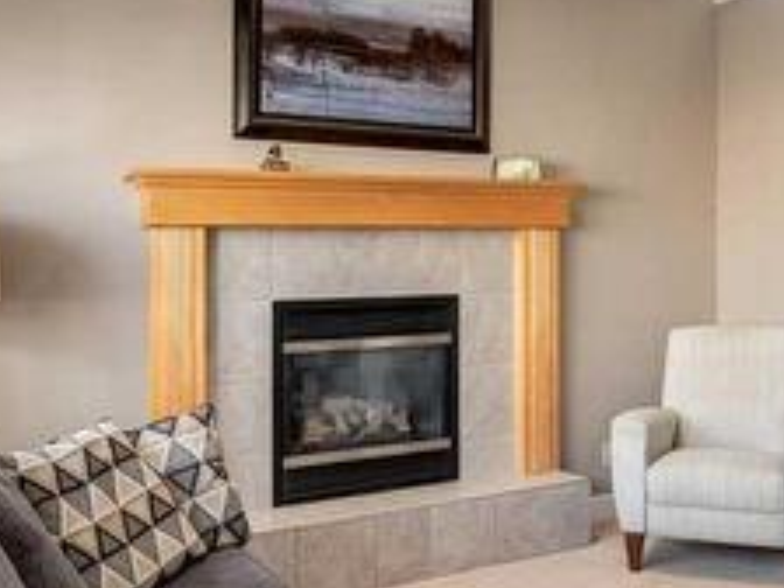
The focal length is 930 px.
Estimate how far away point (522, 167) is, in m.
3.922
